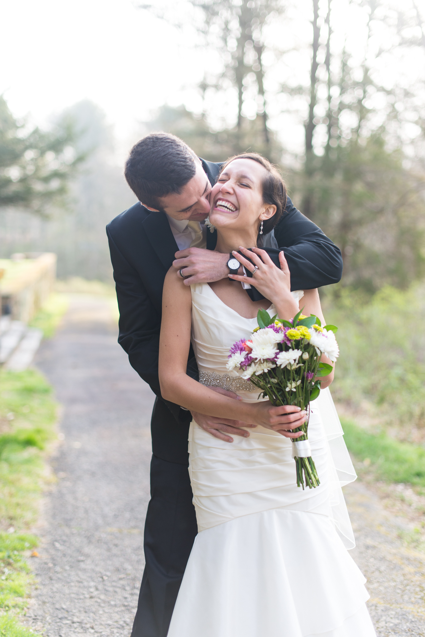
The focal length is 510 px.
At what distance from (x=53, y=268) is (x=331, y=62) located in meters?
14.0

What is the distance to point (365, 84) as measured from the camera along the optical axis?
33.2ft

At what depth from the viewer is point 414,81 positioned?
9781 millimetres

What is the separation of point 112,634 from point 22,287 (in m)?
9.28

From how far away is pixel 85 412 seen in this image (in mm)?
6836

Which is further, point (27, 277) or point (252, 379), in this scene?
point (27, 277)

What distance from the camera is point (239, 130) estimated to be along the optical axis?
1101 cm

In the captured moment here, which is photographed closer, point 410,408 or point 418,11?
point 410,408

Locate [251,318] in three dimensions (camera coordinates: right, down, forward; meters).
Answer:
(0.16, 0.00, 2.07)

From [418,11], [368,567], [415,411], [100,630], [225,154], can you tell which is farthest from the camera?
[225,154]

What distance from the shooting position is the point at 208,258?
2061 mm

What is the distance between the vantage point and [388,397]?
653 centimetres

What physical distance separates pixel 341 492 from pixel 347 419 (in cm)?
389

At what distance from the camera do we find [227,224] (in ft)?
6.86

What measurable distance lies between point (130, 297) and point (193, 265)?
0.48 meters

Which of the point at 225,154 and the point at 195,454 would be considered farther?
the point at 225,154

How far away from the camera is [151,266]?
2334mm

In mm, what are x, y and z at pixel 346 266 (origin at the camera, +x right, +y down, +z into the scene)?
(2905, -1132, 11047)

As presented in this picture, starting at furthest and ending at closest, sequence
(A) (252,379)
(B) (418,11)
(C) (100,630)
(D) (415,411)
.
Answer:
(B) (418,11), (D) (415,411), (C) (100,630), (A) (252,379)

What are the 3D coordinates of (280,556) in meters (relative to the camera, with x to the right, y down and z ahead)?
(0.25, 0.88, 1.87)

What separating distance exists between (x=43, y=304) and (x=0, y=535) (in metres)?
13.7

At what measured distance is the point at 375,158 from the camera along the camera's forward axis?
34.2ft

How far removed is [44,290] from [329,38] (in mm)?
11182
